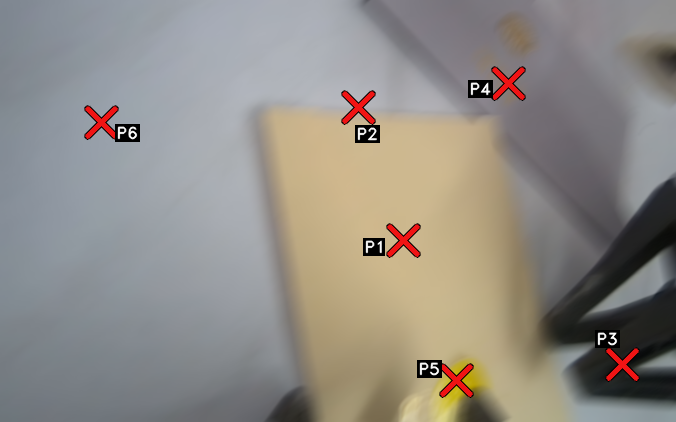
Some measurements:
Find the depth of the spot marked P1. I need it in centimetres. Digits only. 12.3
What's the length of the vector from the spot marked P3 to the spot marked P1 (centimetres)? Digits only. 8.9
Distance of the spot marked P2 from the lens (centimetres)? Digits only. 13.3
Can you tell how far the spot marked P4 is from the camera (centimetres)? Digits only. 17.2
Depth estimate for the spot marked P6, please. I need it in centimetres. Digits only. 10.3
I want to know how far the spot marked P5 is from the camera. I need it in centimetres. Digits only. 11.7
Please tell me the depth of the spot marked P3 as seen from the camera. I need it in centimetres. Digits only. 10.6
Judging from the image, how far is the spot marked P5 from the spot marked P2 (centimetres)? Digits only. 10.4
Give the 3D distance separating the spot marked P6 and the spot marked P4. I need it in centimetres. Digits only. 17.6
